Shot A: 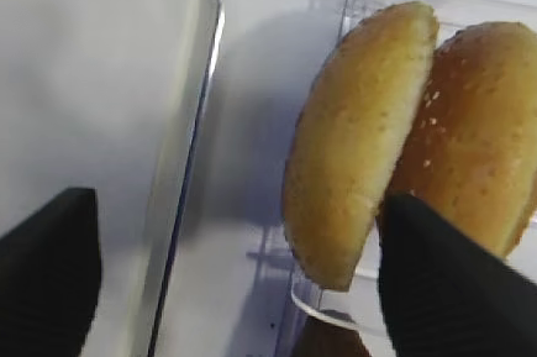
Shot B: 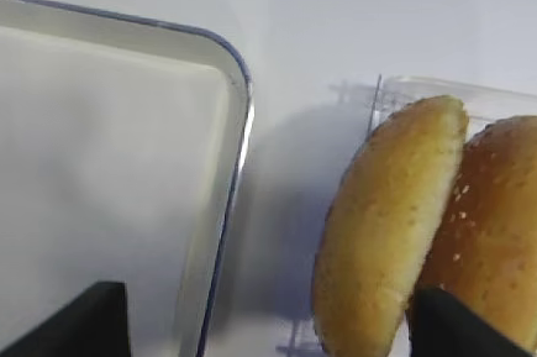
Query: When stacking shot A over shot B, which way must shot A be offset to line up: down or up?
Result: Down
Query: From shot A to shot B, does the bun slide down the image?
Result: Yes
